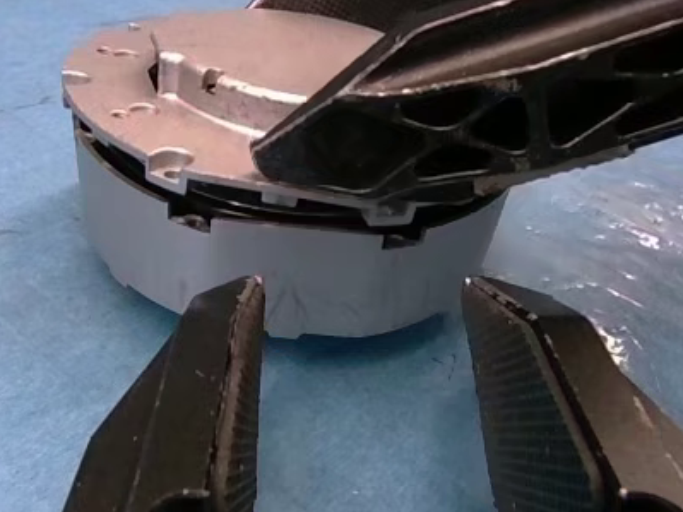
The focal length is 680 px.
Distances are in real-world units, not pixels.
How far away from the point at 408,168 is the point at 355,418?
1.96 inches

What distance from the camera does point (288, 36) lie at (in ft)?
0.450

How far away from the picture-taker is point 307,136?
9.6 cm

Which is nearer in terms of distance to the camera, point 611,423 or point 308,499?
point 611,423

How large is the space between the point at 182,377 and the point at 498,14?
0.058 metres

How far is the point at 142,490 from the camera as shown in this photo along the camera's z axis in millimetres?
57

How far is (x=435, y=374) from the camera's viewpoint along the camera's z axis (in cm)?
13.3

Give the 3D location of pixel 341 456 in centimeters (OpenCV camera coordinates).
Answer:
(0.0, 3.4, 11.6)

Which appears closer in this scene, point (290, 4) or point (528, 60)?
point (528, 60)

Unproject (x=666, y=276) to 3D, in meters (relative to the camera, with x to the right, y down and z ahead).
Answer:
(0.083, 0.005, 0.177)

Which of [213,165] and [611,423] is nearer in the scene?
[611,423]

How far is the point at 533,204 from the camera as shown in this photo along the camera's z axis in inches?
7.65

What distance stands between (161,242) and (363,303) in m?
0.036

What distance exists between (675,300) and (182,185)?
0.416 feet

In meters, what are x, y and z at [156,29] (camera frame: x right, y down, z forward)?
(-0.038, -0.046, 0.135)

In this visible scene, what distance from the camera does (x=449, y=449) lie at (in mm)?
120

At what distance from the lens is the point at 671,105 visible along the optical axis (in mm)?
90

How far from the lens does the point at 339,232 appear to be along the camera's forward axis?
0.352ft

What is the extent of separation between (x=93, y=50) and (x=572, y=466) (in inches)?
4.66

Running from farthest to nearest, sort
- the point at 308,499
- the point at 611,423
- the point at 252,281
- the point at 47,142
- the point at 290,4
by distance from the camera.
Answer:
the point at 47,142
the point at 290,4
the point at 308,499
the point at 252,281
the point at 611,423

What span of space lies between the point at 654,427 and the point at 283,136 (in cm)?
6.0

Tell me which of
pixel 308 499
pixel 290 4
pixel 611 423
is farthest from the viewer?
pixel 290 4

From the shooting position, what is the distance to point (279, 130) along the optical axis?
9.7 centimetres
